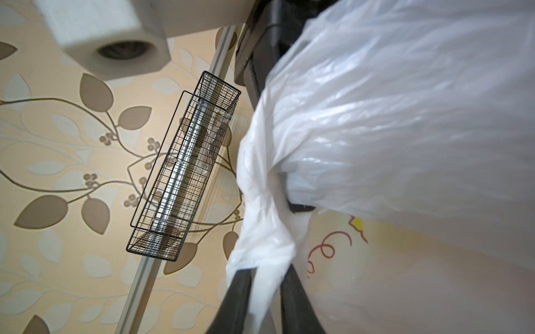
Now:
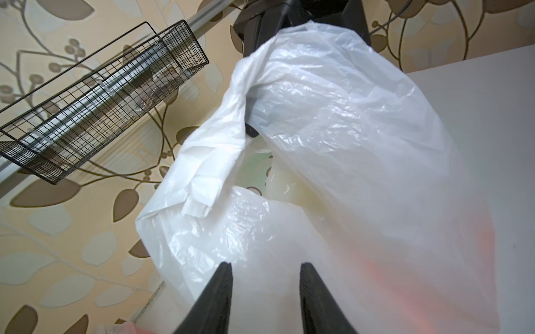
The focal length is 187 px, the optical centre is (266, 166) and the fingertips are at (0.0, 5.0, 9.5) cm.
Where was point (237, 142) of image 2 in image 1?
[282, 252]
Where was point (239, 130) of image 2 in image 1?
[279, 239]
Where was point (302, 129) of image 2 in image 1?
[384, 185]
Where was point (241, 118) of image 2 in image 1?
[276, 220]
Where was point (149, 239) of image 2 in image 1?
out of view
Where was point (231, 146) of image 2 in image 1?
[276, 258]
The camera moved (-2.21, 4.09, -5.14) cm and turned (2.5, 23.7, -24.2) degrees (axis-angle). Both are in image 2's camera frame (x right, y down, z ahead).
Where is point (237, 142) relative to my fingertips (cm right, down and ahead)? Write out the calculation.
In image 1: (282, 252)
Lens distortion: small
Corrected for the turn = (282, 252) rotated by (-2.5, -23.7, 24.2) degrees = (160, 252)
Shift in y = 252 - 142 = 110 px
Pixels from centre = 252 - 166 = 86 px
Depth = (focal length × move down - pixels from centre × move ahead) / shift = (187 × 4.09 - 86 × (-5.14)) / 110 = (764.83 - (-442.04)) / 110 = 1206.87 / 110 = 11.0 cm
Right of the camera = (x - centre x) × depth / focal length = (237 - 266) × 11.0 / 187 = -1.7 cm
Down from the camera = (y - centre y) × depth / focal length = (142 - 166) × 11.0 / 187 = -1.4 cm
Offset = (right, down, depth) - fingertips = (-1.7, -1.4, 11.0) - (0.0, 5.0, 9.5) = (-1.7, -6.4, 1.5) cm
Between the fingers? no
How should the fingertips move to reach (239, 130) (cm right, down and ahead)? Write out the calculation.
In image 1: (279, 239)
Lens distortion: small
Corrected for the turn = (279, 239) rotated by (-2.5, -23.7, 24.2) degrees = (163, 237)
Shift in y = 237 - 130 = 107 px
Pixels from centre = 237 - 166 = 71 px
Depth = (focal length × move down - pixels from centre × move ahead) / shift = (187 × 4.09 - 71 × (-5.14)) / 107 = (764.83 - (-364.94)) / 107 = 1129.77 / 107 = 10.6 cm
Right of the camera ≈ -1.6 cm
Down from the camera ≈ -1.9 cm
Offset = (right, down, depth) - fingertips = (-1.6, -1.9, 10.6) - (0.0, 5.0, 9.5) = (-1.6, -6.9, 1.1) cm
Between the fingers? no
